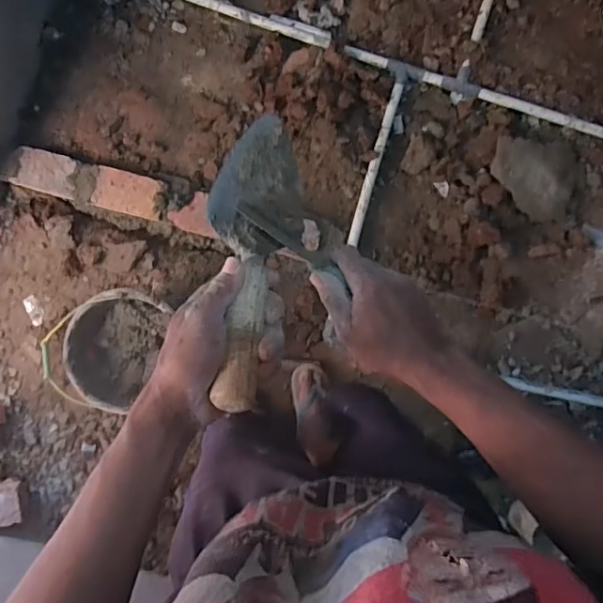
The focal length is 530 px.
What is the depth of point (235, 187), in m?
0.45
